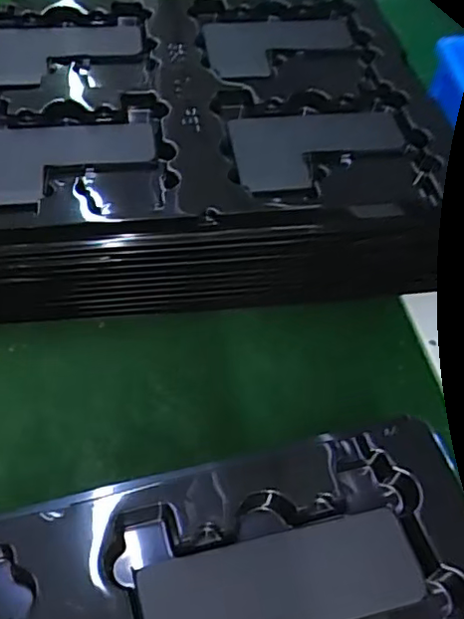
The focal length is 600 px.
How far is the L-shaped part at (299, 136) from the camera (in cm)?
32.6
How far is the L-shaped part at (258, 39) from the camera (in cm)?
38.3
